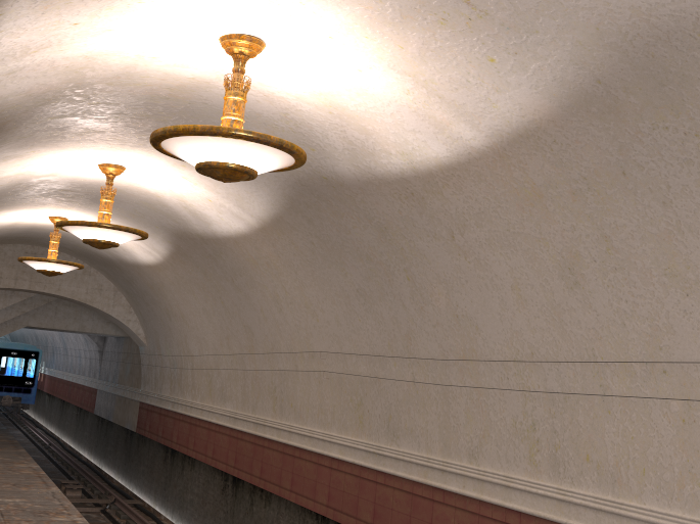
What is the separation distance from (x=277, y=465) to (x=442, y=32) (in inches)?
327

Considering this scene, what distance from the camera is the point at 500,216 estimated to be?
665 centimetres

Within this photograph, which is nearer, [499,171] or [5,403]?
[499,171]

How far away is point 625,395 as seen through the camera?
6.18m

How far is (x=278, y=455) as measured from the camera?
12.3 metres

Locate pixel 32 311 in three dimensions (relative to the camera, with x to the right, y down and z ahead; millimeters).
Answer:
(-7342, 1122, 21288)

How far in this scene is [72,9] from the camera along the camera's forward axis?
4985 mm

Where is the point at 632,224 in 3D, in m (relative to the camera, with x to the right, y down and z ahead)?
(1.75, -0.23, 5.56)

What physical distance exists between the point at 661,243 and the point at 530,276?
1.44 metres

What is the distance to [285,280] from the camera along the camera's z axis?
11.1m

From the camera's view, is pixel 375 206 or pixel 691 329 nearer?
pixel 691 329

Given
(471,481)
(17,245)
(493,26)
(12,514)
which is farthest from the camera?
(17,245)

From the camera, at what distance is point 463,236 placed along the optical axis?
285 inches

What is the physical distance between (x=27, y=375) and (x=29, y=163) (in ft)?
98.7

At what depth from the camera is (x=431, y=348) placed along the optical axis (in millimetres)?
8505

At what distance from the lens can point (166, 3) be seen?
5228mm

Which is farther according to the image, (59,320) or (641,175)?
(59,320)

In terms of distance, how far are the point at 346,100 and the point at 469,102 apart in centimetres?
113

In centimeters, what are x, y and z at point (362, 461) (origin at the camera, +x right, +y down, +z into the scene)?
(14, 215, 995)

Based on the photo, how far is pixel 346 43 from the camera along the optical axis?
5700 mm

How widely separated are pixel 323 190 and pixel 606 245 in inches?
130

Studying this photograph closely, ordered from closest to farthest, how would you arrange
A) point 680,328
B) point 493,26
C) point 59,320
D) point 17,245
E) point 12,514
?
point 493,26, point 680,328, point 12,514, point 17,245, point 59,320

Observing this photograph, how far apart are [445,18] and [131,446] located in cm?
1795
